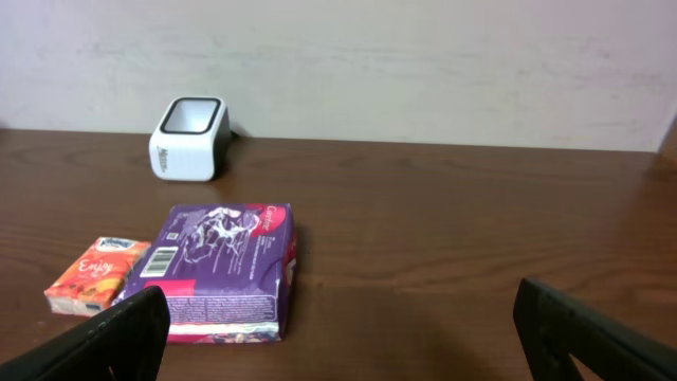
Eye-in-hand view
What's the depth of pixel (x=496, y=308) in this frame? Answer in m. Looks like 0.301 m.
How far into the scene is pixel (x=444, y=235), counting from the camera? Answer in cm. Depth: 38.8 cm.
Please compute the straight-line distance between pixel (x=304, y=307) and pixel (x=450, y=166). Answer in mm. Roughly 341 mm.
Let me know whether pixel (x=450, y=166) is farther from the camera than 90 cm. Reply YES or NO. NO
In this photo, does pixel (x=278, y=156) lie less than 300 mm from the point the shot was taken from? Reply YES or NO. NO
